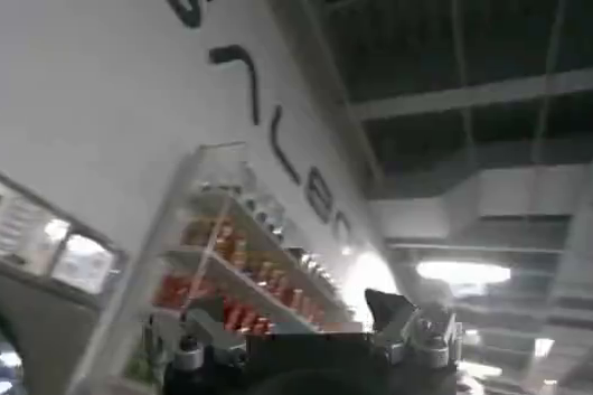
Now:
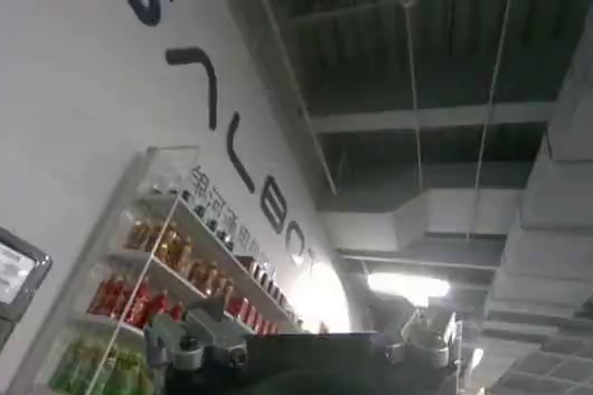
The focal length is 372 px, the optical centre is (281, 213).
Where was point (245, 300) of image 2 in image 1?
[297, 291]
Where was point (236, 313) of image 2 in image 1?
[291, 304]
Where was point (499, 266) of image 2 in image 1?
[565, 250]
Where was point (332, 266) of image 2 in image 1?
[381, 256]
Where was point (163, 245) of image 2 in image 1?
[219, 240]
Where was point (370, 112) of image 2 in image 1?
[415, 94]
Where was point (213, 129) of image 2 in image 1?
[256, 124]
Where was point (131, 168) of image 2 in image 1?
[183, 167]
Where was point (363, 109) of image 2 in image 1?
[407, 91]
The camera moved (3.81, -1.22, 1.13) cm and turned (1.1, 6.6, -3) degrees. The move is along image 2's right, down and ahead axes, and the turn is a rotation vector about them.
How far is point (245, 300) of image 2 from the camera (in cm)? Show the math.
Match in image 1: (297, 291)
Lens distortion: small
With the camera's turn undone = (297, 291) rotated by (-1.1, -6.6, 3) degrees = (250, 298)
Parallax in x = 250 − 245 = 5 px, too small to triangulate
Depth by eye ≈ 280.4 cm
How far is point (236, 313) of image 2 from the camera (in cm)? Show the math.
Match in image 1: (291, 304)
Lens distortion: small
With the camera's turn undone = (291, 304) rotated by (-1.1, -6.6, 3) degrees = (243, 311)
Parallax in x = 243 − 236 = 7 px, too small to triangulate
Depth by eye ≈ 266.0 cm
